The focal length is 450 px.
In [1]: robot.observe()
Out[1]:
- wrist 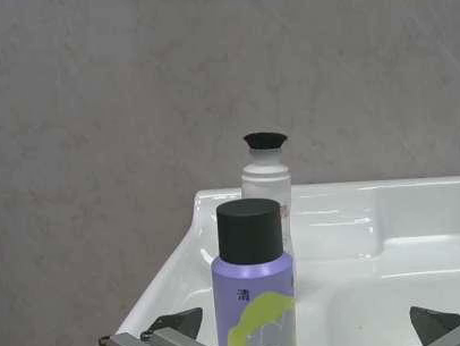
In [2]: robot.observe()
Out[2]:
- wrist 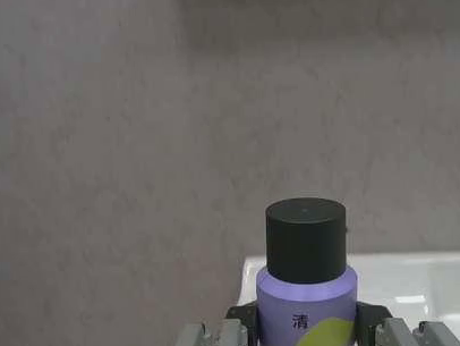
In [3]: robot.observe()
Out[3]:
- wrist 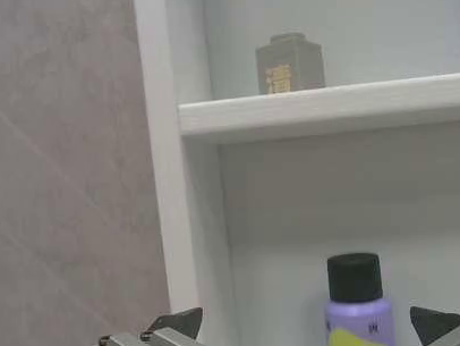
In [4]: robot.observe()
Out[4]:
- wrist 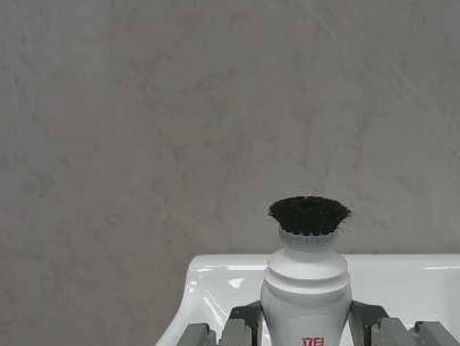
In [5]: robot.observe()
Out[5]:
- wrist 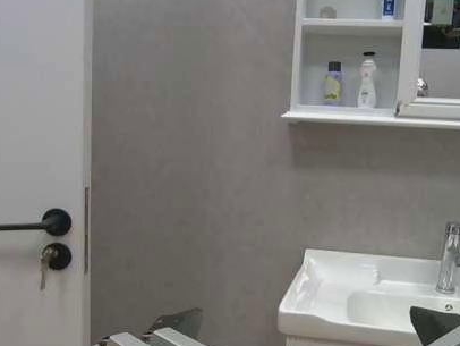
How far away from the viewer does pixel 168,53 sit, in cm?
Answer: 131.6cm
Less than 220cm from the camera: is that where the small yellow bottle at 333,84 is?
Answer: Yes
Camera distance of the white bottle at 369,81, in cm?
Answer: 107.7cm
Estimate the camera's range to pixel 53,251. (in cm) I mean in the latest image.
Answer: 78.5cm
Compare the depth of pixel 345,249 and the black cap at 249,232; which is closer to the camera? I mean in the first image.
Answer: The black cap at 249,232
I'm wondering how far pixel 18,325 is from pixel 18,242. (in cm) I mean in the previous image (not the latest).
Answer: 9.0cm
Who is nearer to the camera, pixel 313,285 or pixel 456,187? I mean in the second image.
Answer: Pixel 313,285
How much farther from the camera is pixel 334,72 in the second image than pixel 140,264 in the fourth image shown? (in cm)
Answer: 7.7cm
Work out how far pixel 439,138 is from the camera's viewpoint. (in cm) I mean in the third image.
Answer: 30.3cm
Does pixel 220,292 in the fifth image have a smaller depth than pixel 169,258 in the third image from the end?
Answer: No
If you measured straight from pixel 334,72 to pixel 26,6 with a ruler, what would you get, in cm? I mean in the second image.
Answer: 34.5cm
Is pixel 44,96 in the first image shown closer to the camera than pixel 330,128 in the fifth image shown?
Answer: Yes
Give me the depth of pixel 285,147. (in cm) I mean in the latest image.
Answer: 123.7cm
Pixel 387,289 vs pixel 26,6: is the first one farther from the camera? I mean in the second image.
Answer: No
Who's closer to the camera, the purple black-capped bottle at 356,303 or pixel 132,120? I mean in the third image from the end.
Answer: The purple black-capped bottle at 356,303
